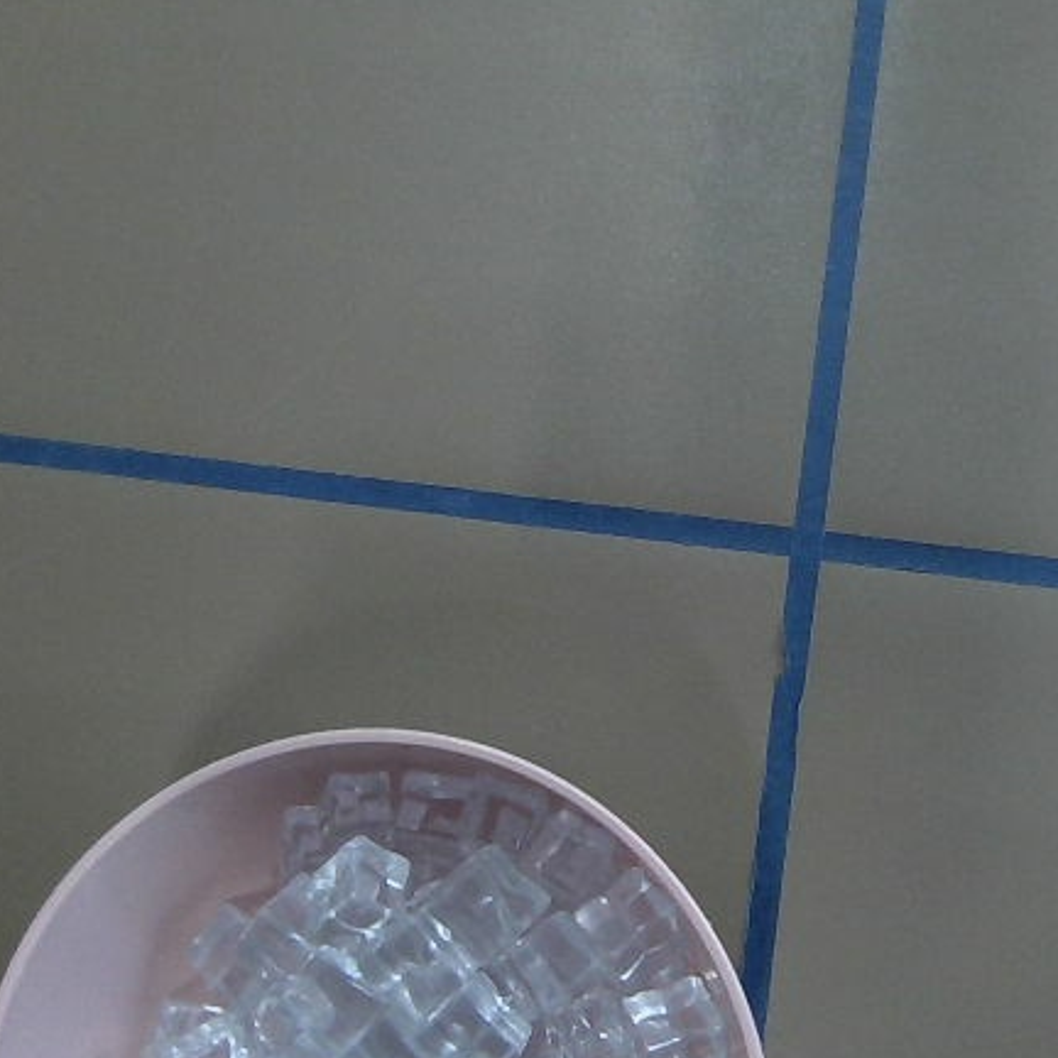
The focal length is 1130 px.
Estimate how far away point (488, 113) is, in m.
0.41
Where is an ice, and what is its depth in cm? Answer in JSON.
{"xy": [569, 855], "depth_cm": 32.0}
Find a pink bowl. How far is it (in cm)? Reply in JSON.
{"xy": [101, 953], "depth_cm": 31.4}
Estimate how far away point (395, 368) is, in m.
0.40
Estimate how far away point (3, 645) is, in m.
0.40
